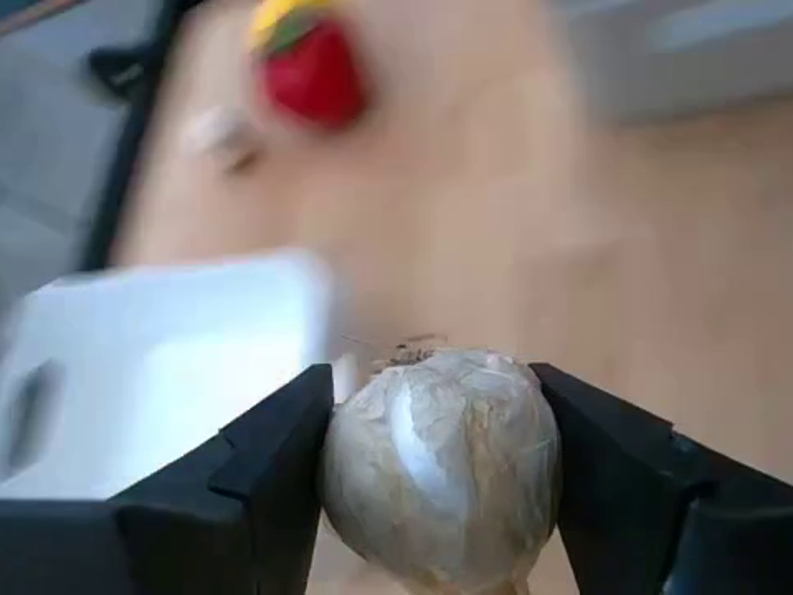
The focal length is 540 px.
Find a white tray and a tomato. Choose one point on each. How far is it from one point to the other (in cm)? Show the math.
White tray: pixel (136, 389), depth ~ 33.0 cm
Tomato: pixel (313, 75), depth ~ 30.4 cm
Offset in the image plane ~ 21.5 cm
Depth offset = 33.0 - 30.4 = 2.6 cm
Straight-line distance = sqrt(offset in the image plane**2 + depth offset**2) = sqrt(21.5**2 + 2.6**2) = 21.7 cm
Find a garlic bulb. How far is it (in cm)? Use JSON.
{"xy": [441, 466], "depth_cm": 7.8}
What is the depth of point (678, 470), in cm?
6.3
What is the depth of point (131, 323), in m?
0.306
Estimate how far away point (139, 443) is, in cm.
32.1
